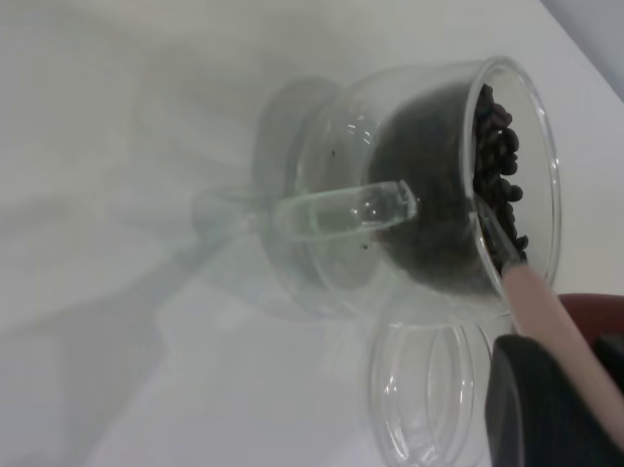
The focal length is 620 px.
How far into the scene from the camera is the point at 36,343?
0.531 ft

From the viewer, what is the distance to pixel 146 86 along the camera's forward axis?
19.4 cm

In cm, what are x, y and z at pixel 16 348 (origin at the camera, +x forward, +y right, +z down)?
(15.8, -7.4, 2.9)

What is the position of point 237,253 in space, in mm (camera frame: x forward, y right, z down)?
(219, -26, 7)

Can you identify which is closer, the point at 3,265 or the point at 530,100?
the point at 3,265

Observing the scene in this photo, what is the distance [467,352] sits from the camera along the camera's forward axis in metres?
0.352

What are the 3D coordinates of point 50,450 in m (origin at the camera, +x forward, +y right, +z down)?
(0.163, -0.068, 0.057)

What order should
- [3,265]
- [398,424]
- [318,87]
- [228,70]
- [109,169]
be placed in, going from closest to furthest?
[3,265] → [109,169] → [228,70] → [318,87] → [398,424]

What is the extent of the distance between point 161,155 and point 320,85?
0.092m

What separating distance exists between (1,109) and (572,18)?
1.735 ft

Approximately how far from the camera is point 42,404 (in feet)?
0.531

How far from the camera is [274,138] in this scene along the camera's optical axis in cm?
23.8

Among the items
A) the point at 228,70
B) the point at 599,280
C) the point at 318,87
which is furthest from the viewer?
the point at 599,280

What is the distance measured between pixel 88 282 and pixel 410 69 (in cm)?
21.4

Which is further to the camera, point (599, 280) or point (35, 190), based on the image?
point (599, 280)

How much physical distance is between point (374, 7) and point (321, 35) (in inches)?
2.01

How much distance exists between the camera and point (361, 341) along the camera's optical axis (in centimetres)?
27.3

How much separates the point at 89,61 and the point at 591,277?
1.648 feet

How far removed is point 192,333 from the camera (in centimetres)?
20.1

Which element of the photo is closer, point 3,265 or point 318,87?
point 3,265

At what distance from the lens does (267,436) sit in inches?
8.85

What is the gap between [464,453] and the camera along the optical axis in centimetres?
34.0

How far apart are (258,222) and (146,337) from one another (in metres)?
0.062
